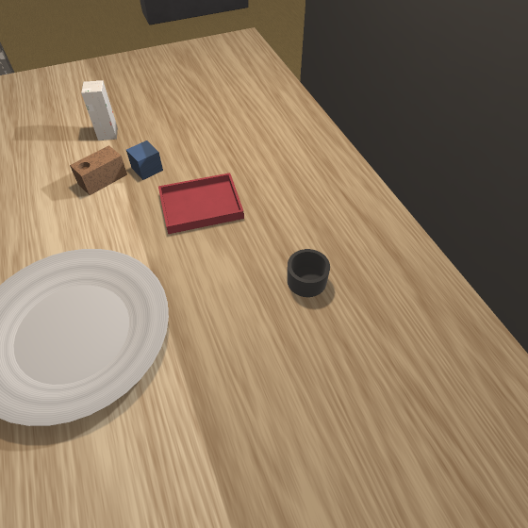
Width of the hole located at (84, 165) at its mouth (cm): 1.7 centimetres
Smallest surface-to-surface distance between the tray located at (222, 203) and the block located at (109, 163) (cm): 7.2 centimetres
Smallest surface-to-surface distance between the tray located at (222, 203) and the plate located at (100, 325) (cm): 6.6 centimetres
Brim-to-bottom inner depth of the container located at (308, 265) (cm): 3.1 centimetres
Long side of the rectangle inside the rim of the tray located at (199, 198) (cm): 10.4 centimetres
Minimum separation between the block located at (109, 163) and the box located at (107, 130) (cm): 6.7 centimetres
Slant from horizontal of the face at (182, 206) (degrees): 0°
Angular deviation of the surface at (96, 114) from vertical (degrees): 0°
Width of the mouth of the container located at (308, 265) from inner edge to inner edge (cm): 4.4 centimetres
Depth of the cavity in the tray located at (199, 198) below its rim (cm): 1.2 centimetres
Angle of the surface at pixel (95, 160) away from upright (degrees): 90°
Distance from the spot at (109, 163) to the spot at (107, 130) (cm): 10.9 centimetres
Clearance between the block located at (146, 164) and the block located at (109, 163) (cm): 1.3 centimetres
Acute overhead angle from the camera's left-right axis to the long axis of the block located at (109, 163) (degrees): 44°
